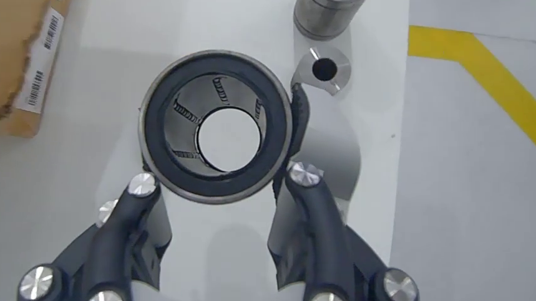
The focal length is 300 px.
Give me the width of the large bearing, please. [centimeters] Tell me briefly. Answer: The breadth of the large bearing is about 5.1 cm.
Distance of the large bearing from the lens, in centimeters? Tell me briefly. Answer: The large bearing appears at a camera distance of 11.5 cm.
